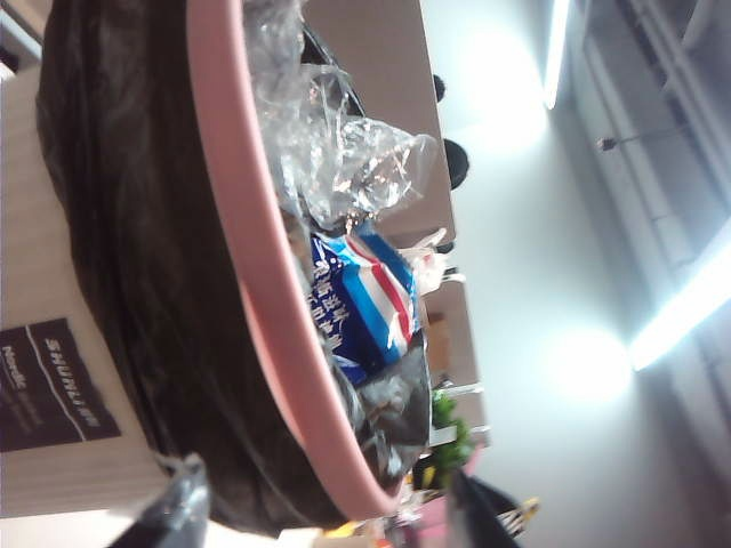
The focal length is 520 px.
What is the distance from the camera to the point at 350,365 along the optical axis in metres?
0.275

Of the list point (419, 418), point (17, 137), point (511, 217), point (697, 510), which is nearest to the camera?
point (17, 137)

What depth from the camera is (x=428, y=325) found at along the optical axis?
4.695 feet

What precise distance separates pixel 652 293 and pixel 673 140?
53.70 inches

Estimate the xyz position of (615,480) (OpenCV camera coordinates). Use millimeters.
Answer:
(2084, 1780, 4534)

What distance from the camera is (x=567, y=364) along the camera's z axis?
489.1cm

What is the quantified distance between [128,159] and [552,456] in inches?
200.48

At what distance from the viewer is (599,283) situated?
5077 millimetres

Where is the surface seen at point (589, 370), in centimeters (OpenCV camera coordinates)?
(199.7, 88.4, 484.4)

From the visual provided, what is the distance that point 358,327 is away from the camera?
281 mm

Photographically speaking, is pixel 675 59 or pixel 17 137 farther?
pixel 675 59

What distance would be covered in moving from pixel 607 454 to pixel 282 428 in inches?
203.11

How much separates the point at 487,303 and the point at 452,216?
4331mm

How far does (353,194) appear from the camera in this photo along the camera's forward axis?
0.229 metres

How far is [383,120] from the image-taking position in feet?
2.382

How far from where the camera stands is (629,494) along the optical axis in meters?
4.481

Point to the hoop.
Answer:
(257, 263)

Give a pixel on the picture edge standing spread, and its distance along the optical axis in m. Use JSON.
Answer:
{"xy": [173, 515], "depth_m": 0.085}

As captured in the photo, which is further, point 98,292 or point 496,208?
point 496,208
